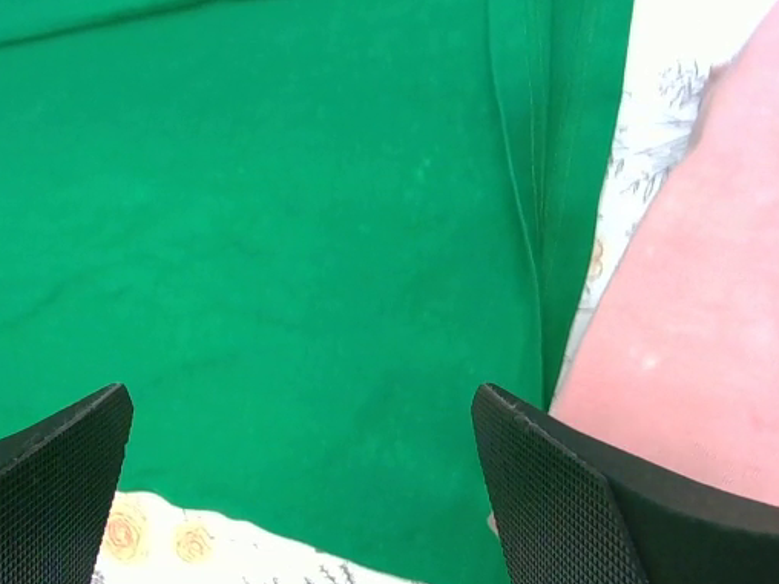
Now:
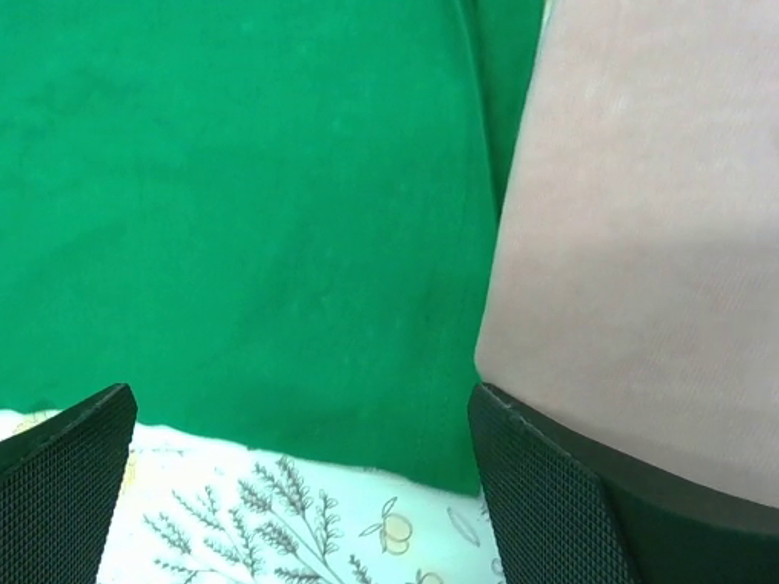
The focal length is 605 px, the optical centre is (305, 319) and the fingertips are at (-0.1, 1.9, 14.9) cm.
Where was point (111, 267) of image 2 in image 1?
[222, 386]
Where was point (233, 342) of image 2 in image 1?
[319, 464]
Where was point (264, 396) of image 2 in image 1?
[338, 511]
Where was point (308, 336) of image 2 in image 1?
[382, 470]
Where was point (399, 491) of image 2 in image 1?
out of view
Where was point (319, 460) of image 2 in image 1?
[378, 570]
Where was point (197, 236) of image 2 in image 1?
[299, 376]
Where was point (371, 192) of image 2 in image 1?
[446, 370]
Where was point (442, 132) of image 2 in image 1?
[506, 337]
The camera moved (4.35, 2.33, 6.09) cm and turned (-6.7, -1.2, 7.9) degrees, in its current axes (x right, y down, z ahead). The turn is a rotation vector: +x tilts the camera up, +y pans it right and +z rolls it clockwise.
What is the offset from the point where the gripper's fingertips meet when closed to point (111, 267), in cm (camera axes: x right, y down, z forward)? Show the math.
In image 1: (222, 386)
Lens distortion: small
With the camera's turn undone = (222, 386) rotated by (6.7, 1.2, -7.9) degrees = (240, 325)
Disparity in x = 240 - 111 = 129 px
Pixels from centre = 240 - 305 = -65 px
Depth = (focal length * move right - pixels from centre * move ahead) / disparity = (605 * 4.35 - (-65) * 6.09) / 129 = (2631.75 - (-395.85)) / 129 = 3027.6 / 129 = 23.5 cm
Right of the camera = (x - centre x) * depth / focal length = (111 - 305) * 23.5 / 605 = -7.5 cm
Down from the camera = (y - centre y) * depth / focal length = (267 - 319) * 23.5 / 605 = -2.0 cm
From the fingertips = (right, down, depth) - fingertips = (-7.5, -2.0, 23.5) - (-0.1, 1.9, 14.9) = (-7.4, -3.9, 8.6) cm
Between the fingers? no
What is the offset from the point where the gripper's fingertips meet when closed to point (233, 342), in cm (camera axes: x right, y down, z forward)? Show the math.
In image 1: (319, 464)
Lens distortion: small
With the camera's turn undone = (319, 464) rotated by (6.7, 1.2, -7.9) degrees = (346, 387)
Disparity in x = 346 - 233 = 113 px
Pixels from centre = 346 - 305 = 41 px
Depth = (focal length * move right - pixels from centre * move ahead) / disparity = (605 * 4.35 - 41 * 6.09) / 113 = (2631.75 - 249.69) / 113 = 2382.06 / 113 = 21.1 cm
Right of the camera = (x - centre x) * depth / focal length = (233 - 305) * 21.1 / 605 = -2.5 cm
Down from the camera = (y - centre y) * depth / focal length = (342 - 319) * 21.1 / 605 = 0.8 cm
From the fingertips = (right, down, depth) - fingertips = (-2.5, 0.8, 21.1) - (-0.1, 1.9, 14.9) = (-2.4, -1.1, 6.2) cm
Between the fingers? no
